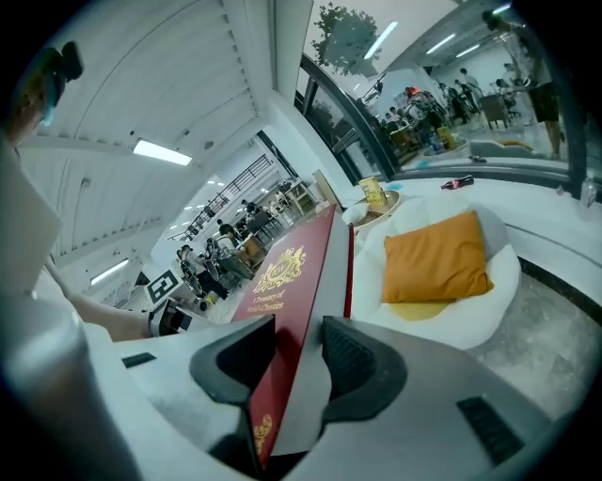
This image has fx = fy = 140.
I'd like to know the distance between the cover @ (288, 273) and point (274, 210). 4.29 m.
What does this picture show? A gripper with black jaws holds a red hardcover book near a white chair with an orange cushion, in a large bright room with people working in the background.
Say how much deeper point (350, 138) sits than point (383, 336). 1.45 m.
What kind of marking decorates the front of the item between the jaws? It has an ornate gold crest with gold lettering beneath it.
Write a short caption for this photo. A gripper grasping a book in a busy, white-walled workspace.
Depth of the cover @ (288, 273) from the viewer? 0.13 m.
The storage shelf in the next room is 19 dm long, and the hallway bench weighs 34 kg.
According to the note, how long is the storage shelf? The storage shelf is 19 dm long.
